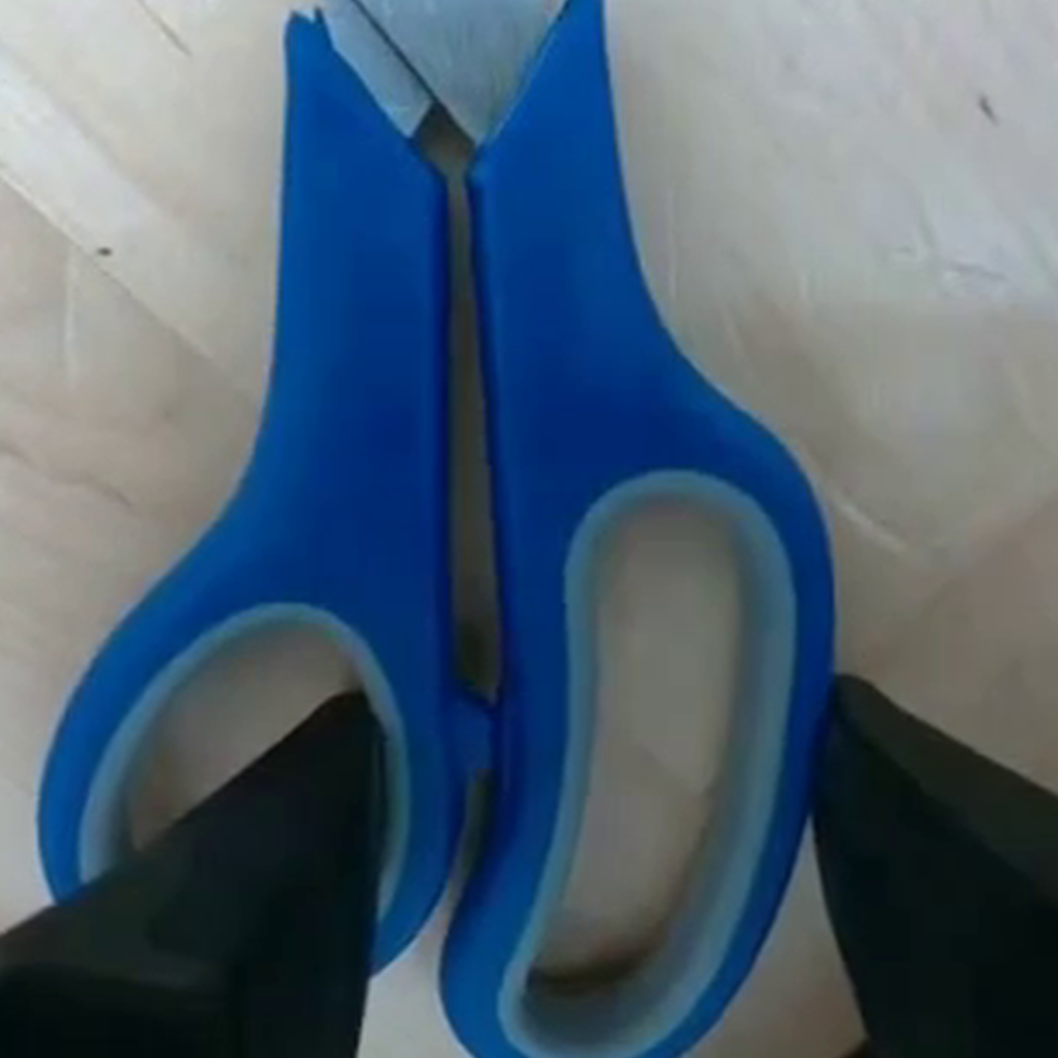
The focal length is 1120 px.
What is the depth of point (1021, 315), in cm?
8.8
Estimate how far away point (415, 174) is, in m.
0.083
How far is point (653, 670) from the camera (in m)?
0.099
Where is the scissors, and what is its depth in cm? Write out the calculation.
Location: (618, 432)
Edge pixels: (264, 414), (831, 597)
Size in pixels = √((831 − 264)² + (597 − 414)²) = 596 px
Actual size ≈ 4.9 cm
Distance = focal length × actual size / size in pixels = 1120 × 4.9 / 596 = 9.2 cm
